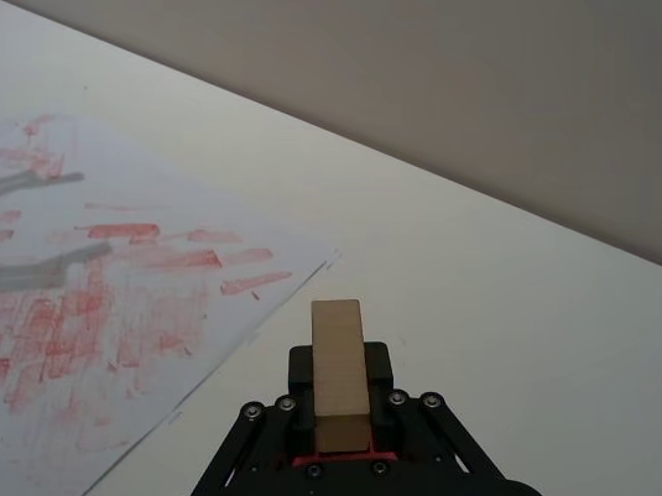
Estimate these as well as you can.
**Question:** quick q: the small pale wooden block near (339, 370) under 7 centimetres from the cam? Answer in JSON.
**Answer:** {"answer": false}

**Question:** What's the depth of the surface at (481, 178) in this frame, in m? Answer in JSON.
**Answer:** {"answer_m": 0.377}

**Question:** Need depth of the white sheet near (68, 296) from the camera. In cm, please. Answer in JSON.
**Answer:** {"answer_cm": 25.4}

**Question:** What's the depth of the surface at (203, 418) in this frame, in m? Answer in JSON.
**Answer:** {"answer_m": 0.212}

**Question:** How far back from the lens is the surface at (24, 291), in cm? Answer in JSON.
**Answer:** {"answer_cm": 25.3}

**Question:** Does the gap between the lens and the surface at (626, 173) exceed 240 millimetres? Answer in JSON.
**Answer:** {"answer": true}

